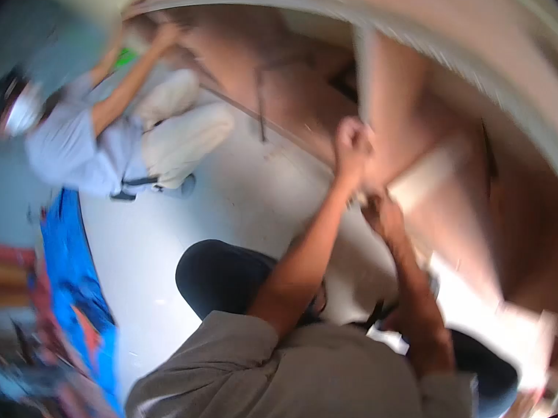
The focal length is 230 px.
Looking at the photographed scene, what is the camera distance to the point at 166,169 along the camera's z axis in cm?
75.1

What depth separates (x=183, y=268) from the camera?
37.5cm

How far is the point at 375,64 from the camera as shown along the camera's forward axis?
216 mm

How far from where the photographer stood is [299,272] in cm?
38.1

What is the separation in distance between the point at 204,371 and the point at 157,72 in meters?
1.054

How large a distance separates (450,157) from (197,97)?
1066 millimetres

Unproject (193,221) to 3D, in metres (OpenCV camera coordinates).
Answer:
(-0.378, 0.054, 0.949)

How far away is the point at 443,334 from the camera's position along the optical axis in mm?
277

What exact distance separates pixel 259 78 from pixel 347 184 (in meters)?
0.681

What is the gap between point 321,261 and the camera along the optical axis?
399 mm

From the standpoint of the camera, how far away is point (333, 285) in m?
0.736

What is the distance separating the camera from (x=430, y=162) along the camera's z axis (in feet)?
1.861

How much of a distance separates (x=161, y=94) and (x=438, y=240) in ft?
3.661

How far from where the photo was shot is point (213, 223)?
2.974 ft

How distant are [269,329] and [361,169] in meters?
0.320

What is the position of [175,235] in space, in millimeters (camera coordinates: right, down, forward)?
(-503, 129, 1012)

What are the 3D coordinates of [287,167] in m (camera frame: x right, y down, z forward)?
(0.030, -0.154, 0.838)
